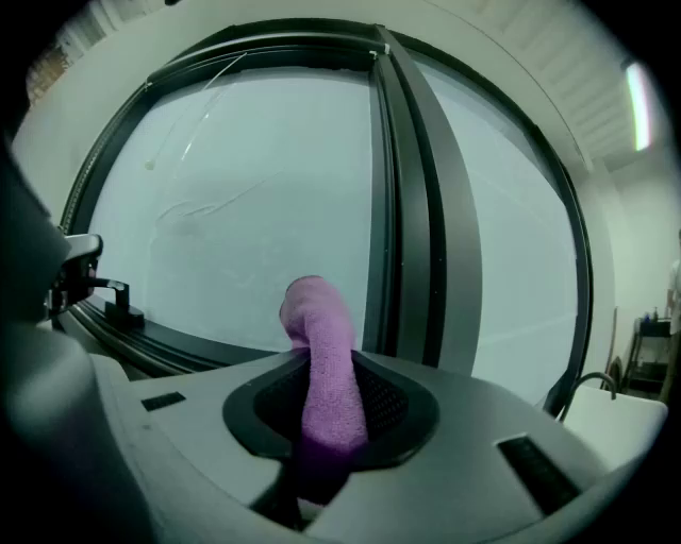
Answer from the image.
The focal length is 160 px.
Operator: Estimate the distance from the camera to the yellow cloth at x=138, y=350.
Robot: The camera can't see the yellow cloth from here.
